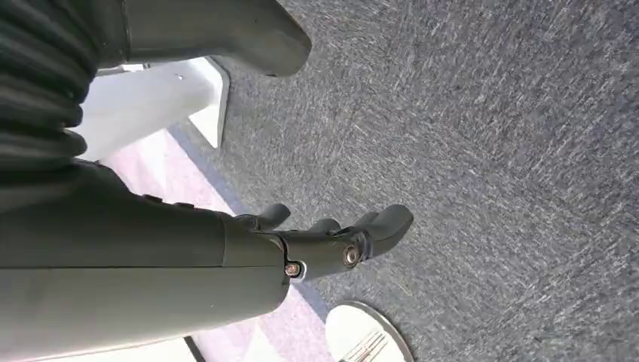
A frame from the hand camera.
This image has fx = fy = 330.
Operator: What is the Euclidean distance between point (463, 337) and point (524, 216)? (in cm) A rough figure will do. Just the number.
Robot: 34
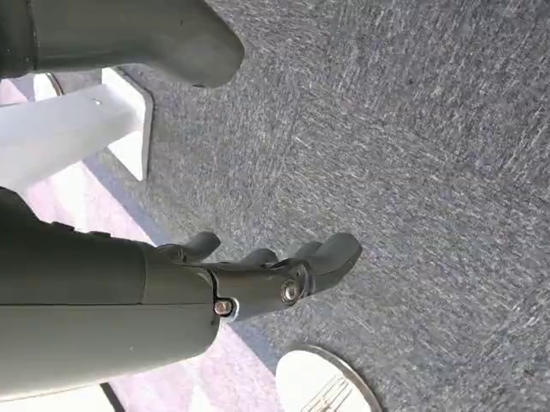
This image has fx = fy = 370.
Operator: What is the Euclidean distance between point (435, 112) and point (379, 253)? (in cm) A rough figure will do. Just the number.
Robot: 27
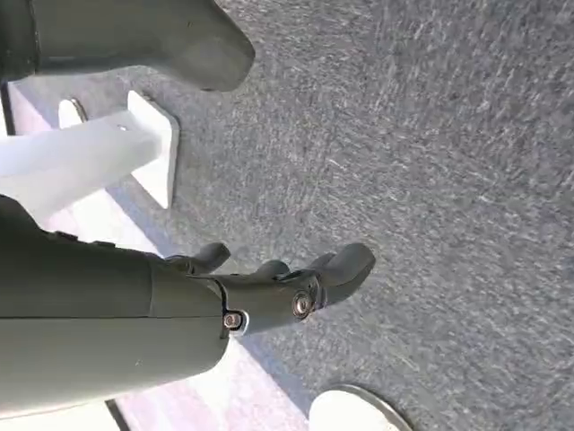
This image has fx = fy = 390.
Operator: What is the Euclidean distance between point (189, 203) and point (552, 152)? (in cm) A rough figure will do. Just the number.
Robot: 90
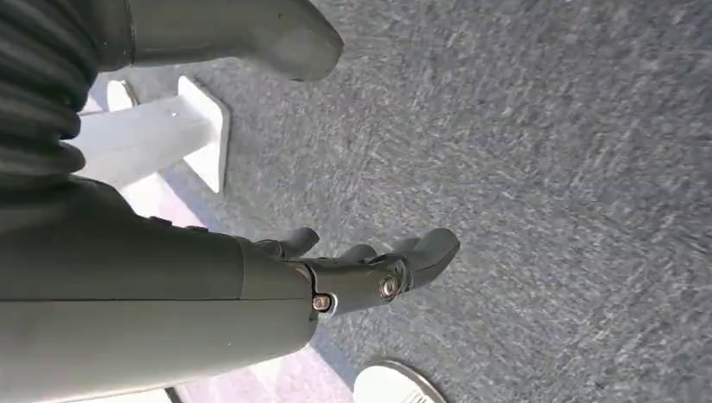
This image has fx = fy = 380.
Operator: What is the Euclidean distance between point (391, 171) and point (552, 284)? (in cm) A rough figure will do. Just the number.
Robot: 35
